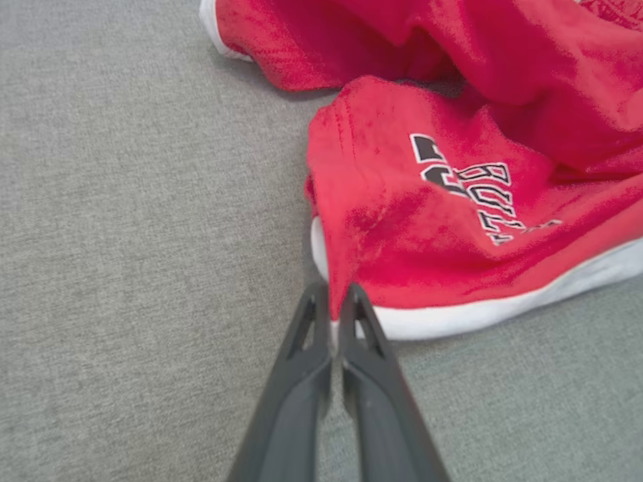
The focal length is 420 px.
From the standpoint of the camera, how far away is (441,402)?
0.159 meters

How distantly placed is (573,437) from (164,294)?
171 mm

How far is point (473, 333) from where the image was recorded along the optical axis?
0.174 metres

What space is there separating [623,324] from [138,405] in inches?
8.24

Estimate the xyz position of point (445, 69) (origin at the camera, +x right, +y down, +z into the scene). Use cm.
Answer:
(6.0, -8.4, 20.1)

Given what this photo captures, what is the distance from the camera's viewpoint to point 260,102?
0.689ft

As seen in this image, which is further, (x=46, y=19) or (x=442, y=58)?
(x=46, y=19)

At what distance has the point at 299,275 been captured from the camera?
170 mm

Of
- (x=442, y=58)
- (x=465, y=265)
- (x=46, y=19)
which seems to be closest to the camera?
(x=465, y=265)

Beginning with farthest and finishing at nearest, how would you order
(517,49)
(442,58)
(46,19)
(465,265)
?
(46,19)
(442,58)
(517,49)
(465,265)

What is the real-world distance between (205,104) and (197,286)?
9.4 centimetres

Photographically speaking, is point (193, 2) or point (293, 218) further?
point (193, 2)

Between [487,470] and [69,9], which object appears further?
[69,9]

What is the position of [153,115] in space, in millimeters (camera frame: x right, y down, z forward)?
(-78, -58, 197)

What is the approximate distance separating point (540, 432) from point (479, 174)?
107mm

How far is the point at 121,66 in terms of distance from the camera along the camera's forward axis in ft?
0.692

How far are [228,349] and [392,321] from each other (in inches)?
2.46

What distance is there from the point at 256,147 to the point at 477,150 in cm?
10.0

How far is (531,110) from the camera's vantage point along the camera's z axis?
6.93 inches

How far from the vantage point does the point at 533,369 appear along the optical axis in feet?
0.565

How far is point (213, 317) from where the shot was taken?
0.158 metres

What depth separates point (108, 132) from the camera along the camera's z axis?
7.41 inches

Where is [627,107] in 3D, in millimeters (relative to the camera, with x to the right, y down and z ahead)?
(126, -55, 163)
